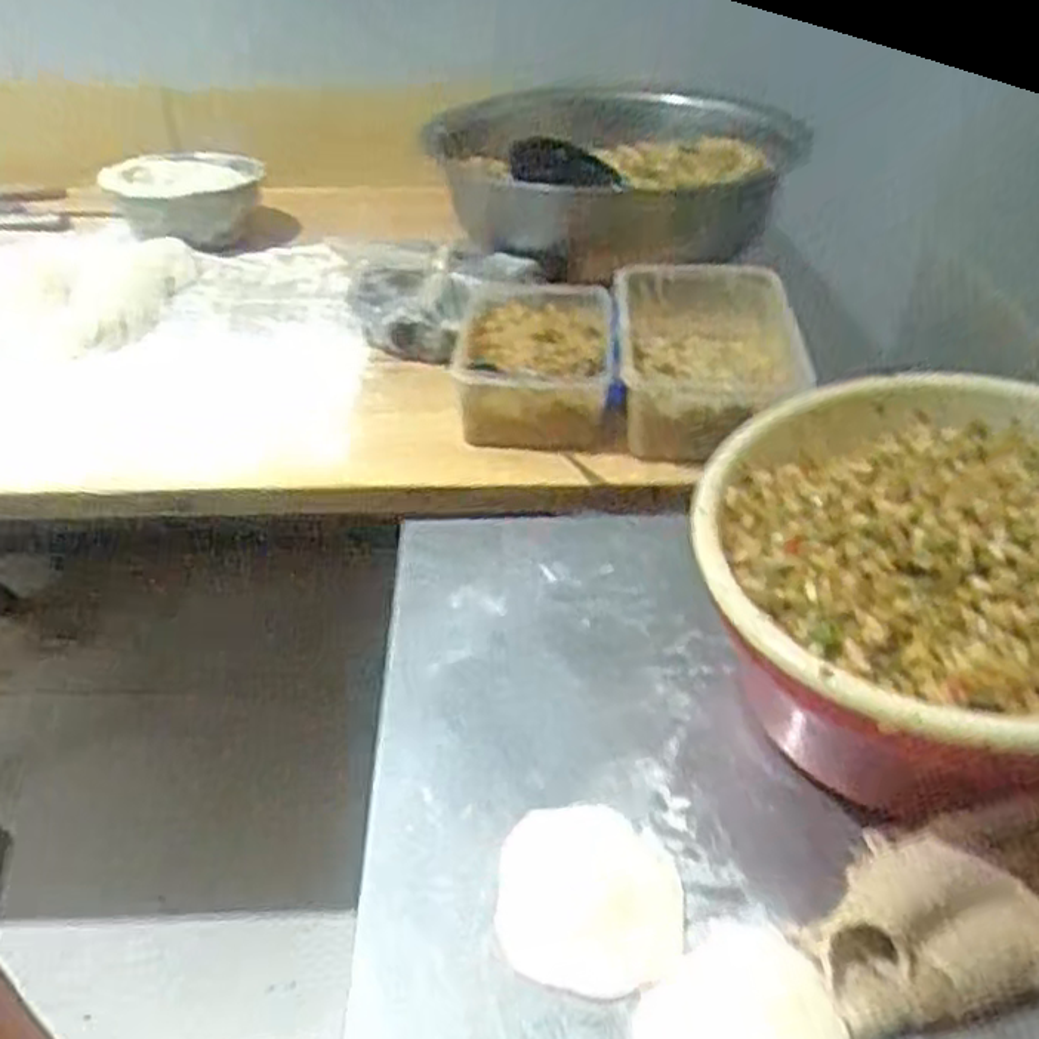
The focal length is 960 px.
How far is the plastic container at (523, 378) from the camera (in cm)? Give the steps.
Edges: (533, 285), (533, 449)
Physical span ≈ 17.2 cm
Apparent span = 449 - 285 = 164 px
Depth = focal length · physical span / apparent span = 960 · 17.2 / 164 = 100.7 cm
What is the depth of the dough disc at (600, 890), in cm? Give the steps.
Edges: (591, 803), (591, 999)
Physical span ≈ 10.2 cm
Apparent span = 999 - 803 = 196 px
Depth = focal length · physical span / apparent span = 960 · 10.2 / 196 = 50.0 cm
